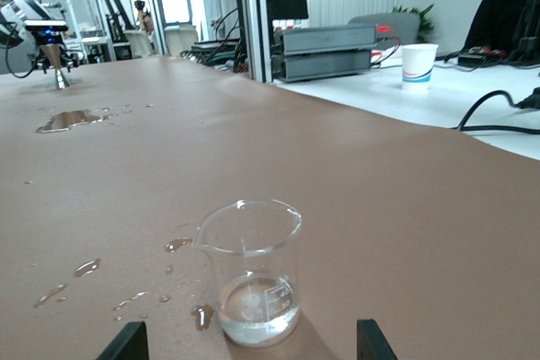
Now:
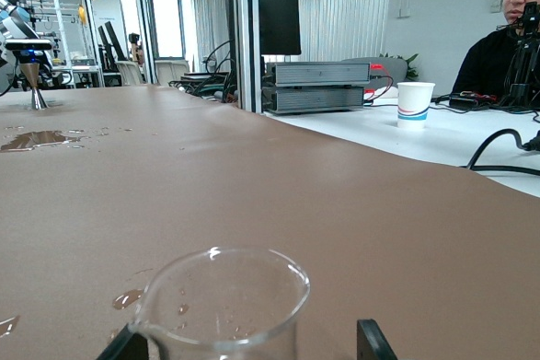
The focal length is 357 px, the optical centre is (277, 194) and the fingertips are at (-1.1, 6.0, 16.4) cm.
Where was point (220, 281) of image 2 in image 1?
[244, 224]
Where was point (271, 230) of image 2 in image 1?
[283, 190]
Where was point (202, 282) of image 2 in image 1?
[232, 226]
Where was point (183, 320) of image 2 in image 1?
[223, 245]
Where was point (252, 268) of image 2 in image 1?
[265, 214]
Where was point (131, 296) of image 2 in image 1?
[175, 244]
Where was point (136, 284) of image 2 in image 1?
[179, 234]
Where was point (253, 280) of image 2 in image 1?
[266, 222]
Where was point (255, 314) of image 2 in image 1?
[267, 242]
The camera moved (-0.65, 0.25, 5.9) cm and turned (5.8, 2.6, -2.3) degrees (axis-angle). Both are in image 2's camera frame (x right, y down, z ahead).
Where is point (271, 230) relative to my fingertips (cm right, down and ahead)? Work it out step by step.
Match in image 1: (283, 190)
Lens distortion: small
Corrected for the turn = (283, 190) rotated by (-5.8, -2.6, 2.3) degrees = (266, 226)
Shift in x = 266 − 271 = -5 px, too small to triangulate
Estimated depth ≈ 27.7 cm
Right of the camera = (x − centre x) × depth / focal length = (271 − 277) × 27.7 / 357 = -0.5 cm
Down from the camera = (y − centre y) × depth / focal length = (230 − 194) × 27.7 / 357 = 2.8 cm
Offset = (right, down, depth) − fingertips = (-0.5, 2.8, 27.7) − (-1.1, 6.0, 16.4) = (0.6, -3.2, 11.3) cm
Between the fingers? no
